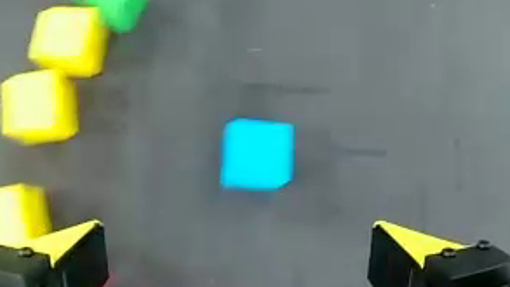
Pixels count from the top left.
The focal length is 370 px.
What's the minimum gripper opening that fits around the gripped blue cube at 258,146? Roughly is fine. Around 3 centimetres.
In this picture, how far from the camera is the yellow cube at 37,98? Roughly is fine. Around 17 centimetres.
